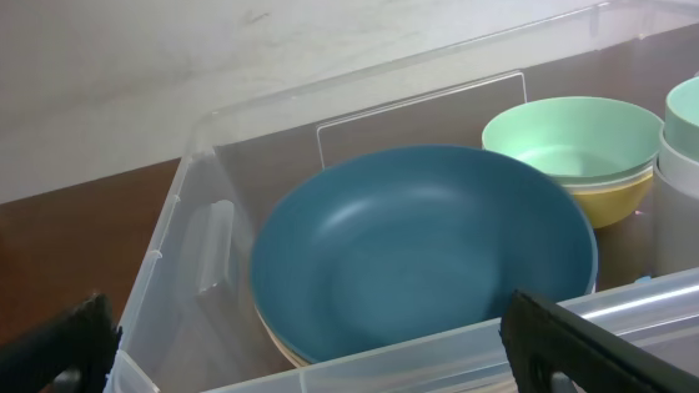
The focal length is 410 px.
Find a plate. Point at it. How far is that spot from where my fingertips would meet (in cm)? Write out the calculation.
Where the fingertips would meet: pixel (309, 313), depth ≈ 9.5 cm
Plate: pixel (413, 255), depth ≈ 29.6 cm
Forward = object depth − fingertip depth = 29.6 − 9.5 = 20.1 cm
Right of the fingertips ≈ 7.4 cm
Down from the fingertips ≈ 2.9 cm
Total distance = √(forward² + right² + down²) = √(20.1² + 7.4² + 2.9²) = 21.6 cm
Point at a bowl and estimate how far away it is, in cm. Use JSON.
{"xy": [568, 141], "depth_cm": 36.0}
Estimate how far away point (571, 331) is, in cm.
7.3
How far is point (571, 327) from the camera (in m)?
0.073
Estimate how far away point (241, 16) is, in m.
0.557
